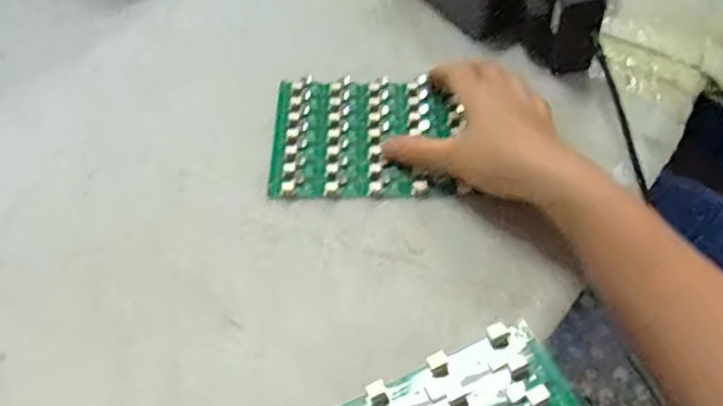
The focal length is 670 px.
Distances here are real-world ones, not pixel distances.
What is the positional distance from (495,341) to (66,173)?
334 millimetres

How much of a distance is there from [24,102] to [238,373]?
0.297 m

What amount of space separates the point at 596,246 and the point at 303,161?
0.666ft

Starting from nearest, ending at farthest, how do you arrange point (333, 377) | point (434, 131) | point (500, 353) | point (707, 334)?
1. point (500, 353)
2. point (707, 334)
3. point (333, 377)
4. point (434, 131)

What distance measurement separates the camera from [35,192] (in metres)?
0.465

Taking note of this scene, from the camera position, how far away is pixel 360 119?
495 mm

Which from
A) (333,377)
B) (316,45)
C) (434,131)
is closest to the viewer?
(333,377)

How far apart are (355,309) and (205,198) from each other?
0.139 meters

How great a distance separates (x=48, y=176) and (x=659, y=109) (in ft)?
1.474

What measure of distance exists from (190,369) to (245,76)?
24.6 cm

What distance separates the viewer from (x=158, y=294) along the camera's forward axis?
0.418m

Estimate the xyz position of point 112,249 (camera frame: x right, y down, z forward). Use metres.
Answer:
(-0.164, 0.031, 0.438)

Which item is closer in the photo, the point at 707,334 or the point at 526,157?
the point at 707,334

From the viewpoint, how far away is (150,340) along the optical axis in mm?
399

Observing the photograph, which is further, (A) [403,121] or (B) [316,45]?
(B) [316,45]

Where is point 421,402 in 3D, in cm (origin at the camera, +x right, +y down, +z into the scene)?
(2.6, 8.7, 29.0)

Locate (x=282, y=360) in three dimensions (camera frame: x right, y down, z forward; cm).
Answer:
(-4.6, 9.1, 38.6)

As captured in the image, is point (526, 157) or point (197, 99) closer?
point (526, 157)

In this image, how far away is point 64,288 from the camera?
0.418 metres

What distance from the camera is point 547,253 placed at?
42.0cm

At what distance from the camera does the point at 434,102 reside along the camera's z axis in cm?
50.6

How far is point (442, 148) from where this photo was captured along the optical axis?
444 millimetres

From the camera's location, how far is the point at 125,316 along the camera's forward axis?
0.407 m
